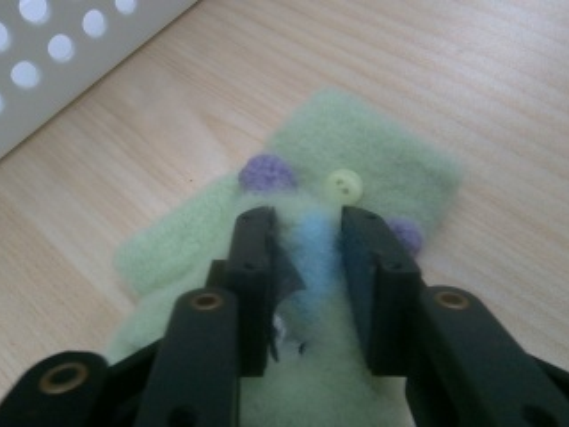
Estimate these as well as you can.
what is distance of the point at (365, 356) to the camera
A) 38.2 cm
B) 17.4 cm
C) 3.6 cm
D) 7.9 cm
D
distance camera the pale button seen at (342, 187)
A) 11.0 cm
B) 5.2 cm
A
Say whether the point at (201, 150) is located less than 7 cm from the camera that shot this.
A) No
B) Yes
A
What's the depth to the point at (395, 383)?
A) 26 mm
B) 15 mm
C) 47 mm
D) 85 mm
D
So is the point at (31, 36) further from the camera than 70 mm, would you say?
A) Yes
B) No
A
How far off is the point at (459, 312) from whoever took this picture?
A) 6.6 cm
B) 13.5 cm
A
